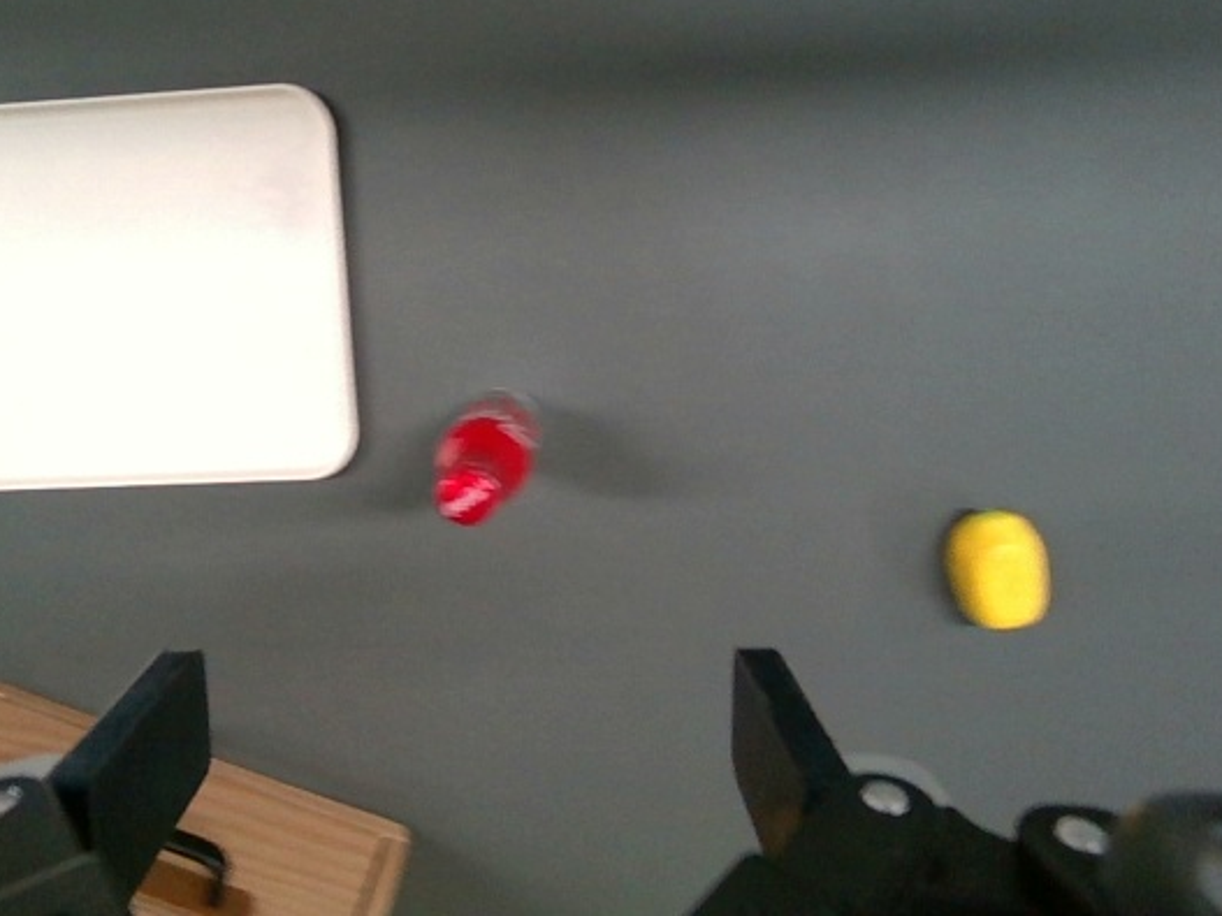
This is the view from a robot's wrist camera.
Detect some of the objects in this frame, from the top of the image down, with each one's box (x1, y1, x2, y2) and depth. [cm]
1. red bottle: [434, 392, 540, 526], 46.3 cm
2. yellow oval object: [946, 510, 1050, 631], 56.8 cm

